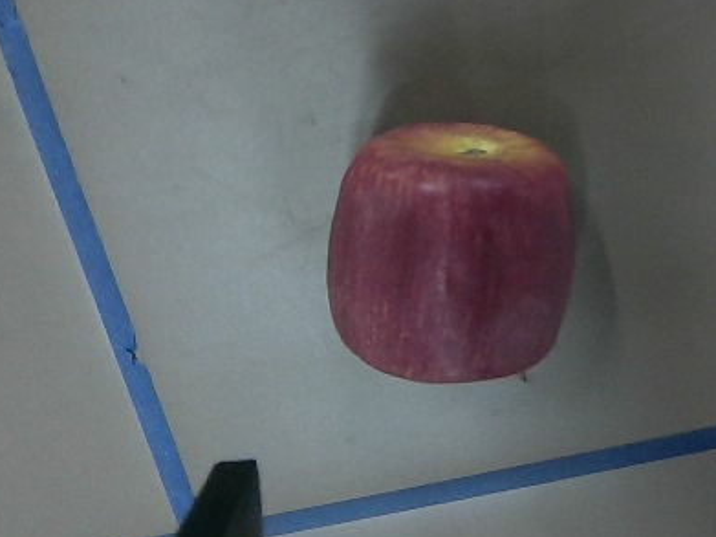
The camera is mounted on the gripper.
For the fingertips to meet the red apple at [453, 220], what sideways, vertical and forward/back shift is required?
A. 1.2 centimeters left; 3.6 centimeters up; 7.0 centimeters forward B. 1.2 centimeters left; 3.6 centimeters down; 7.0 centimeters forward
A
